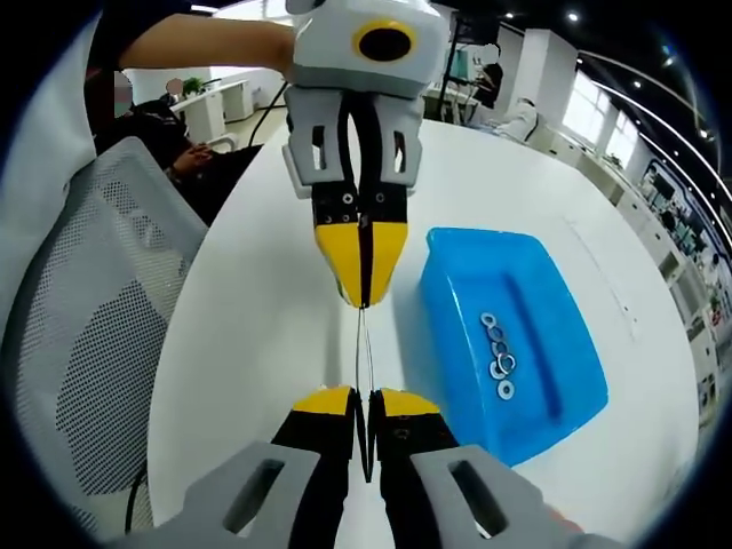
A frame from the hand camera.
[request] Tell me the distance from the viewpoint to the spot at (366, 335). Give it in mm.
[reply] 172 millimeters.
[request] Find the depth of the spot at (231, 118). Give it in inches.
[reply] 109.9 inches.
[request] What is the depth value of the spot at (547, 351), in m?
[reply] 0.164 meters.
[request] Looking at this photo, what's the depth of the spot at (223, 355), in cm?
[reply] 15.1 centimeters.
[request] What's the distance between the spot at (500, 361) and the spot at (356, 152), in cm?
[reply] 37.7 centimeters.
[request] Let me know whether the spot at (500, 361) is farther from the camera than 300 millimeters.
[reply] No.
